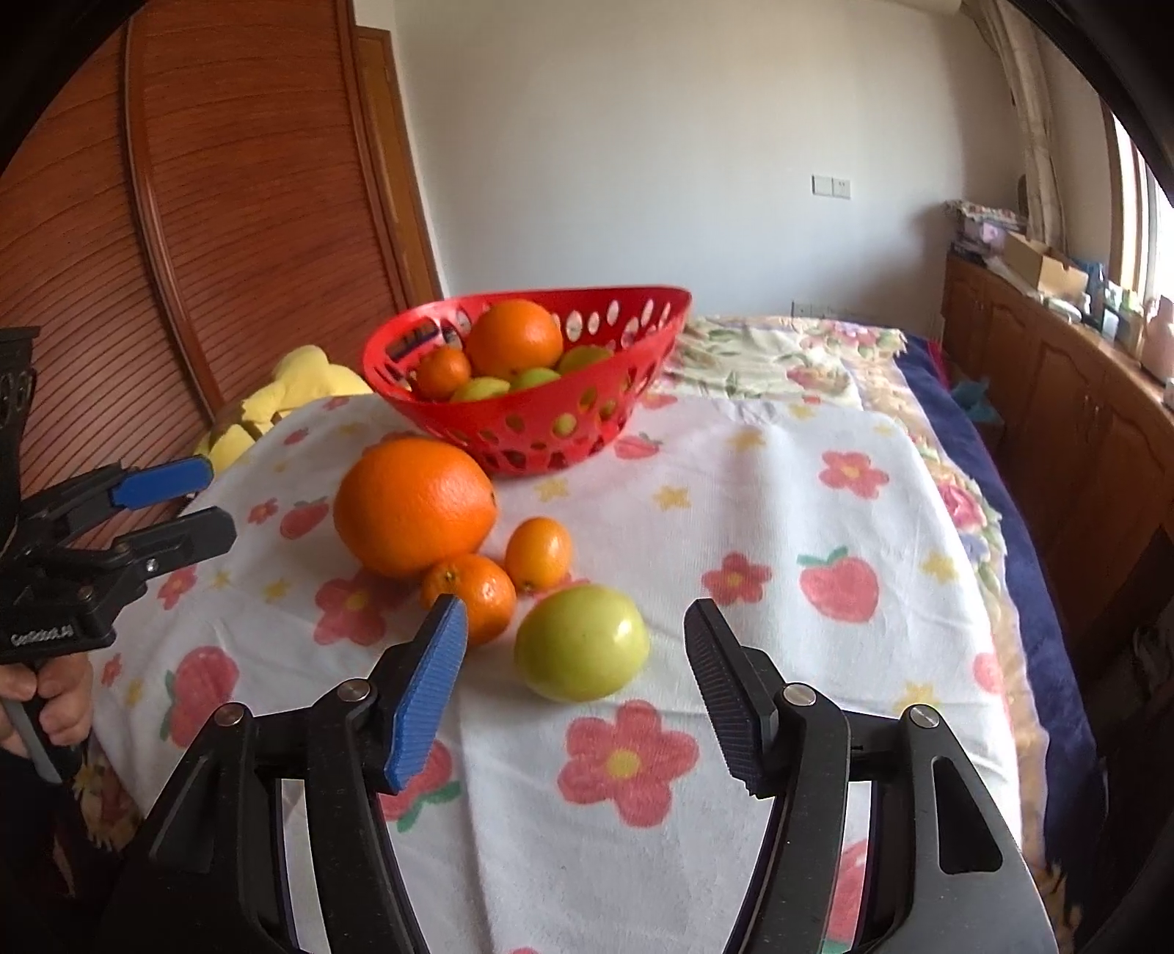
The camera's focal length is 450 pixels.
The green fruit at (x=580, y=643) measures 5.2 cm across.
From where the picture was taken, the yellow plush toy is about 67.9 cm away.
